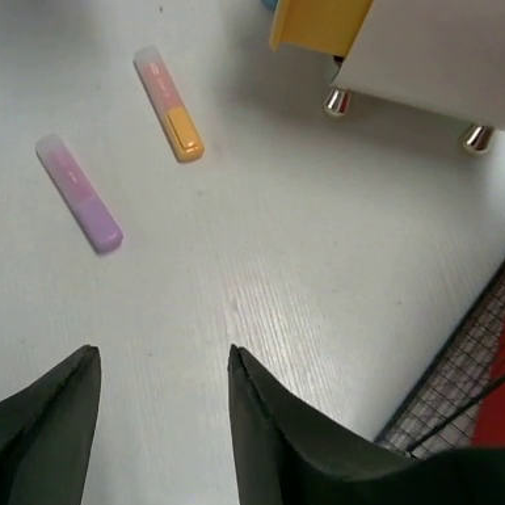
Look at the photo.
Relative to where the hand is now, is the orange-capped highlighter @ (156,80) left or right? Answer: Left
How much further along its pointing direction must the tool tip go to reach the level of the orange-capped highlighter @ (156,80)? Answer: Approximately 0.361 meters
